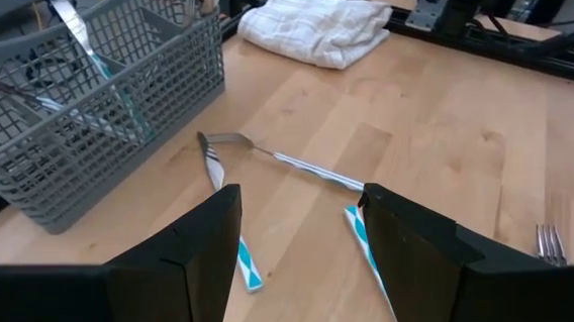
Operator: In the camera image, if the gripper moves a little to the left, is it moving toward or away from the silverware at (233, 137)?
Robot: toward
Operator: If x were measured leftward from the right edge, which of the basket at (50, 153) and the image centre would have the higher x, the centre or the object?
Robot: the object
